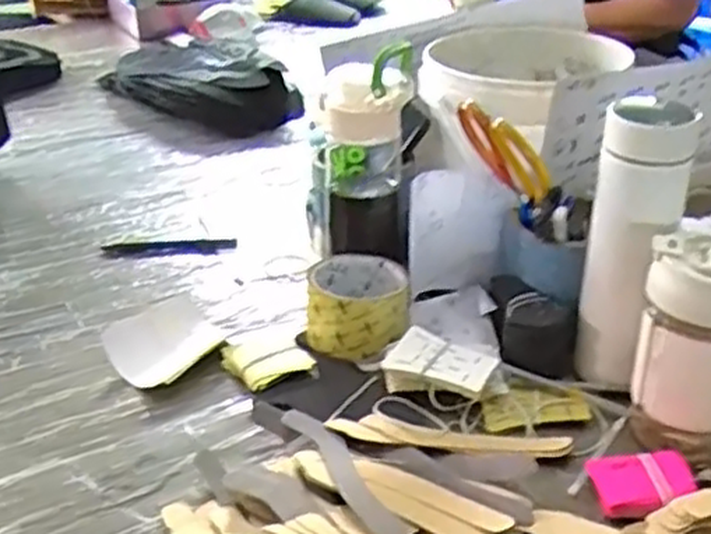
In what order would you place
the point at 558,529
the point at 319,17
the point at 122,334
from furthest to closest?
the point at 319,17, the point at 122,334, the point at 558,529

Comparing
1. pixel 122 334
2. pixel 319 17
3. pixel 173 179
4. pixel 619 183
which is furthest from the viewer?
pixel 319 17

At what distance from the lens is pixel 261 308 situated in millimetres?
795

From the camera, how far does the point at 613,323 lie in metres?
0.637

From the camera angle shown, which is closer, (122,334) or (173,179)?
(122,334)

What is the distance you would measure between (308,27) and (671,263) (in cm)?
118.3

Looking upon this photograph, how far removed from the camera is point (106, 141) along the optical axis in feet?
3.838

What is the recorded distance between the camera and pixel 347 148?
0.755 m

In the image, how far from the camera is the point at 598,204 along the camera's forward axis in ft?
2.003

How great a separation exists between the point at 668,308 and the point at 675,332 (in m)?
0.017

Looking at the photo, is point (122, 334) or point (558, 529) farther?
point (122, 334)

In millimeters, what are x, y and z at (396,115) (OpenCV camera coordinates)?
(34, -128, 714)

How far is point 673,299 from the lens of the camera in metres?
0.562

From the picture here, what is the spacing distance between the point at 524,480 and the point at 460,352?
0.405ft

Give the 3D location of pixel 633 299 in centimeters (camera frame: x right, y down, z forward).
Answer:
(20.7, 2.4, 61.9)

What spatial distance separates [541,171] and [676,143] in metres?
0.112

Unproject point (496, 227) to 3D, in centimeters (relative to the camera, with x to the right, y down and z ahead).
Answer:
(12.6, -3.6, 74.9)

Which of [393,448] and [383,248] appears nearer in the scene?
[393,448]

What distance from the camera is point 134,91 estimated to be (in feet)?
4.165

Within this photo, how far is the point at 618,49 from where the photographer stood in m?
0.861

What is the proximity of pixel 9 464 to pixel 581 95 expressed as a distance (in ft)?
1.761

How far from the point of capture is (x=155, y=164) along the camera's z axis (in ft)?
3.552

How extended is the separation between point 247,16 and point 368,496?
44.60 inches
